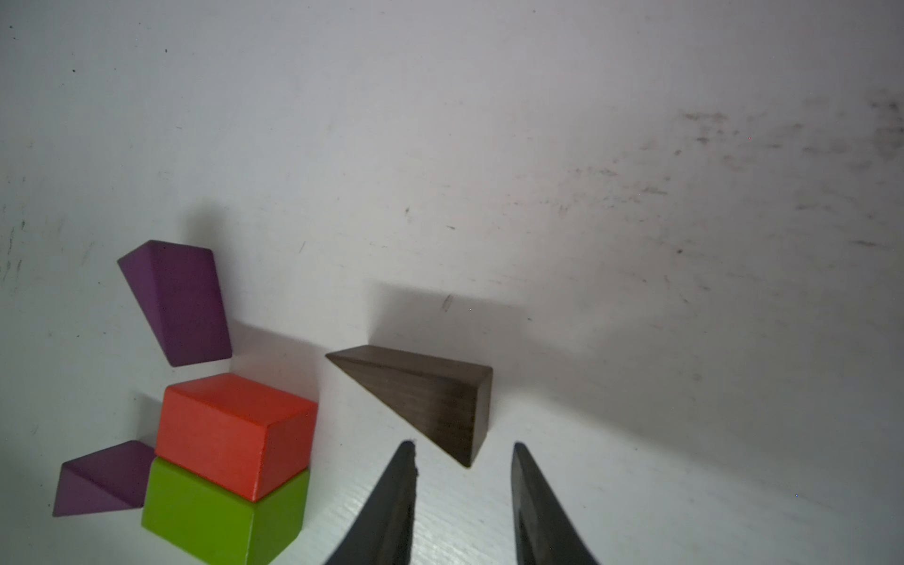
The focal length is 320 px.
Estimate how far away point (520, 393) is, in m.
0.126
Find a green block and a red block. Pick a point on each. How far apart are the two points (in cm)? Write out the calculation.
Green block: at (230, 530), depth ~ 12.6 cm
Red block: at (237, 428), depth ~ 12.7 cm
Offset in the image plane ~ 3.7 cm
Depth offset = 12.7 - 12.6 = 0.1 cm
Distance = sqrt(offset in the image plane**2 + depth offset**2) = sqrt(3.7**2 + 0.1**2) = 3.7 cm
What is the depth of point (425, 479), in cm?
13.5
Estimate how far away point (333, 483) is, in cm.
14.6
